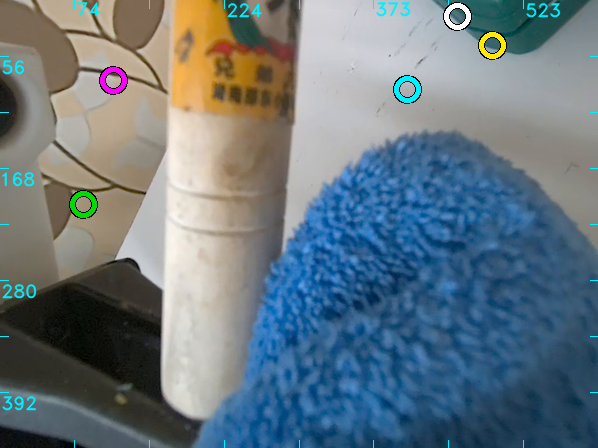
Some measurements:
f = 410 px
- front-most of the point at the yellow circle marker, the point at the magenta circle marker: The point at the yellow circle marker.
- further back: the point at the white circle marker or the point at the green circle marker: The point at the green circle marker.
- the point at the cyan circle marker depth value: 290 mm.
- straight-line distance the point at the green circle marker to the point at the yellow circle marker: 547 mm.
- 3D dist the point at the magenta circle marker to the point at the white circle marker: 456 mm.
